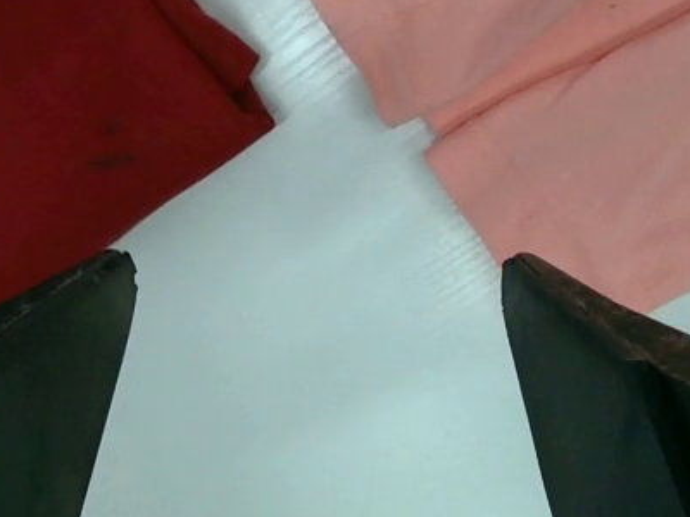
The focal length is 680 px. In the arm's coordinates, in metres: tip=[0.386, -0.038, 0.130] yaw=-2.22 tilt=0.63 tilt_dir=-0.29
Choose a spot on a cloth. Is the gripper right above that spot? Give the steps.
Cloth: at (9, 80)
Going straight down, the gripper lands at: (402, 136)
Error right in the image: about -0.144 m
Error up in the image: about 0.023 m
Image right, in the arm's axes = (cos(yaw), sin(yaw)) = (cos(-2.22), sin(-2.22)) = (-0.605, -0.797)
Image up, in the arm's axes = (-sin(yaw), cos(yaw)) = (0.797, -0.605)
Move = error right * image right + error up * image up = -0.144 * (-0.605, -0.797) + 0.023 * (0.797, -0.605) = (0.105, 0.101) m
Target = tip + move = (0.386, -0.038) + (0.105, 0.101) = (0.491, 0.063) m
Distance to move = sqrt(0.105^2 + 0.101^2) = 0.146 m
Lined up (within 0.02 m)? 0.146 >= 0.02, so no
